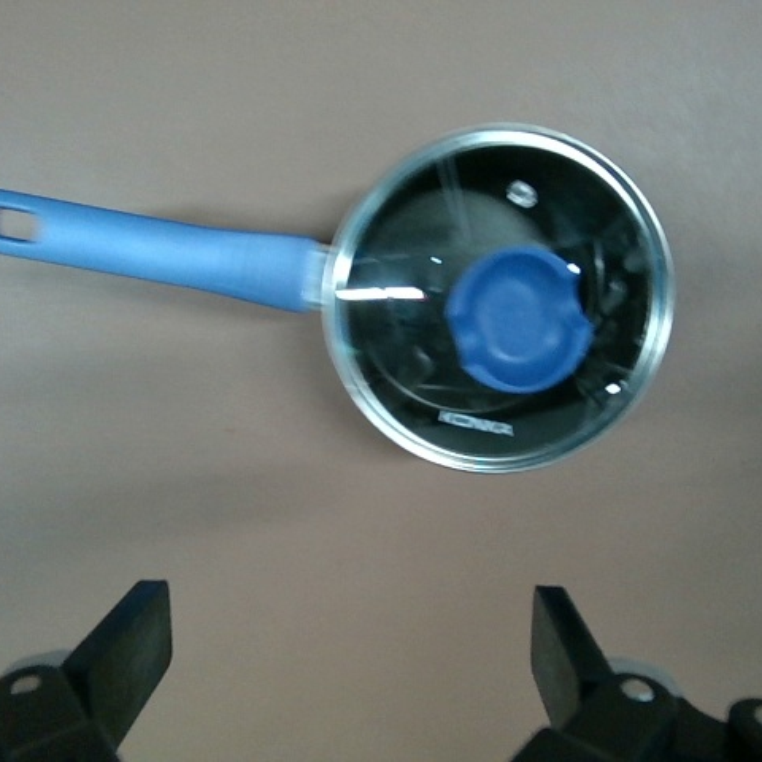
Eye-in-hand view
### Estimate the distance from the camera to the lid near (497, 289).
26.3 cm

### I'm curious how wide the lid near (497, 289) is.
17.1 cm

